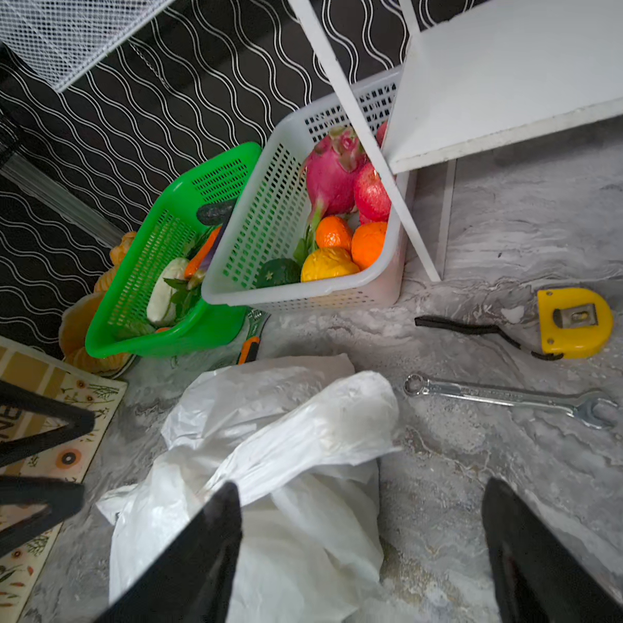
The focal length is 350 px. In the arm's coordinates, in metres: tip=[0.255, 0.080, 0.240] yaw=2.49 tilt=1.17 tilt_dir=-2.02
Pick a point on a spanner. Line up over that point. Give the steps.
Spanner: at (576, 407)
Going straight down, the gripper lands at: (496, 554)
Error right in the picture ≈ 0.085 m
Error up in the picture ≈ 0.088 m
Picture right, in the arm's axes = (cos(yaw), sin(yaw)) = (cos(2.49), sin(2.49)) = (-0.795, 0.606)
Picture up, in the arm's axes = (-sin(yaw), cos(yaw)) = (-0.606, -0.795)
Move = error right * picture right + error up * picture up = 0.085 * (-0.795, 0.606) + 0.088 * (-0.606, -0.795) = (-0.121, -0.018) m
New position = tip + move = (0.255, 0.080) + (-0.121, -0.018) = (0.134, 0.062) m
Distance to move = sqrt((-0.121)^2 + (-0.018)^2) = 0.122 m
Already lined up (within 0.02 m)? 0.122 >= 0.02, so no
